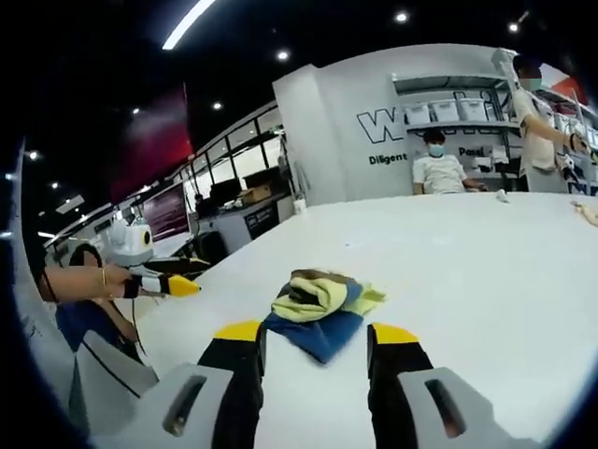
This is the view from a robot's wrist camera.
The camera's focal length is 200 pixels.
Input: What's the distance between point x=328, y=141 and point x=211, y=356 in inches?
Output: roughly 113.5 inches
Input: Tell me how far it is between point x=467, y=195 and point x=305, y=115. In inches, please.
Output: roughly 103.1 inches
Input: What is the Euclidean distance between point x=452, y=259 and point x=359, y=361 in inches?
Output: roughly 12.0 inches
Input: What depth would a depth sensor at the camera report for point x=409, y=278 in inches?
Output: roughly 14.5 inches
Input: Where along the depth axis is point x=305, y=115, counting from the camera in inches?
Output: roughly 102.2 inches
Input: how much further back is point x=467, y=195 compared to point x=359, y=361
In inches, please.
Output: roughly 17.8 inches
